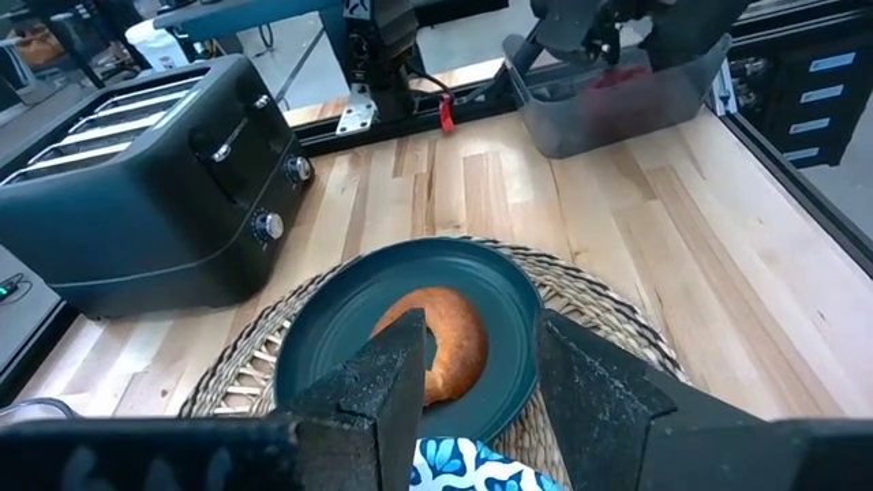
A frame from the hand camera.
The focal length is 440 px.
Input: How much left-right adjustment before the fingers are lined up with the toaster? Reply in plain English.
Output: 24.3 cm left to line up with the toaster.
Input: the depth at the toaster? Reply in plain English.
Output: 35.5 cm, roughly.
